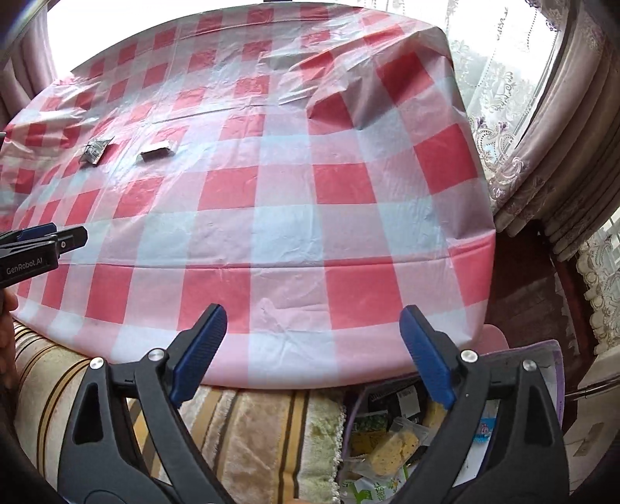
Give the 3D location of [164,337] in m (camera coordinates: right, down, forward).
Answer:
(-0.111, 0.071, 0.142)

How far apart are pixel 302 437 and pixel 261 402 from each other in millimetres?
35

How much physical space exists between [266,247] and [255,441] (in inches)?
5.58

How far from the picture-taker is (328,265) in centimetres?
18.4

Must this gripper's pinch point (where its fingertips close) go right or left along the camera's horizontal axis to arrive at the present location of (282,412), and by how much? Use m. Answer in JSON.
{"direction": "left", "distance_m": 0.021}

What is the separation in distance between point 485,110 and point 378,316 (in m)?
0.94

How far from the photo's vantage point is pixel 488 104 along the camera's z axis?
59.7 centimetres

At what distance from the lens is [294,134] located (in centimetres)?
26.9

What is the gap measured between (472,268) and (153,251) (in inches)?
11.13

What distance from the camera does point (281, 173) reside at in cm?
23.3

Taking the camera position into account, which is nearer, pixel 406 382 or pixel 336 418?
pixel 336 418

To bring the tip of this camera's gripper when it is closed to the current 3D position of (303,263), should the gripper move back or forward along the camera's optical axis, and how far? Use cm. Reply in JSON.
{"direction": "forward", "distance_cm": 5.5}

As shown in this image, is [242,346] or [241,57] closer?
[242,346]

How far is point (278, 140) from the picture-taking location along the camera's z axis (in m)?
0.26

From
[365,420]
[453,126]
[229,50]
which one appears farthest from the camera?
[229,50]

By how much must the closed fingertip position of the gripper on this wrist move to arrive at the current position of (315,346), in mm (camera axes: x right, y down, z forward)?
(0, 34, 20)

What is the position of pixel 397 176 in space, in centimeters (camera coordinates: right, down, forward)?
(8.7, -6.7, 22.9)

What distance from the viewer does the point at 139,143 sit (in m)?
0.26

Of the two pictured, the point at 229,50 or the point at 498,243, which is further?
the point at 498,243

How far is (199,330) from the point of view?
8.2cm

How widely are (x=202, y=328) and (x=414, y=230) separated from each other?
18.7 centimetres

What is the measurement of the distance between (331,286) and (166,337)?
13.2 centimetres

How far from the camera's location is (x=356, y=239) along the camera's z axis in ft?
0.65

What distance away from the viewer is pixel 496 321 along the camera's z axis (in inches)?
32.46

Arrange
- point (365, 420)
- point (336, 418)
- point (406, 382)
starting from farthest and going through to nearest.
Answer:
point (406, 382) → point (365, 420) → point (336, 418)

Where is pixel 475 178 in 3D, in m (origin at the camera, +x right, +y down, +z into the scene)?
(0.151, -0.059, 0.180)

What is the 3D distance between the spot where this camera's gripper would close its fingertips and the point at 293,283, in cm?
4.9
